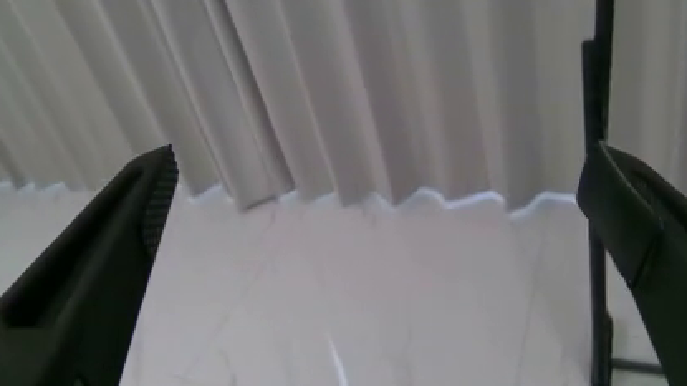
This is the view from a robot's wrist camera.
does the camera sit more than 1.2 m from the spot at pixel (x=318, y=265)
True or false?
true
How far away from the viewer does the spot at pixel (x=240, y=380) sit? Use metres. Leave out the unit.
1.3
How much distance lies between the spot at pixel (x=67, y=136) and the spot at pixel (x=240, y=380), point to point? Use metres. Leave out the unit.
1.4
